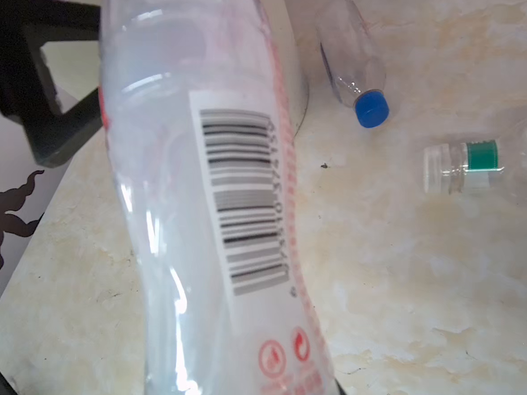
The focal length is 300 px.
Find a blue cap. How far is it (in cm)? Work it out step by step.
Position in the image: (372, 108)
Opposite edges: (365, 92), (377, 125)
Apparent size = √((377 - 365)² + (125 - 92)²) = 35 px
True size ≈ 3.4 cm
Depth = focal length · true size / apparent size = 300 · 3.4 / 35 = 29.1 cm
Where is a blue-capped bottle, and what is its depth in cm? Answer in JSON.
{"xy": [351, 78], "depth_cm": 32.0}
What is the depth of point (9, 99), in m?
0.122
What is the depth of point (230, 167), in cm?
6.2
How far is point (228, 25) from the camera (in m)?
0.068
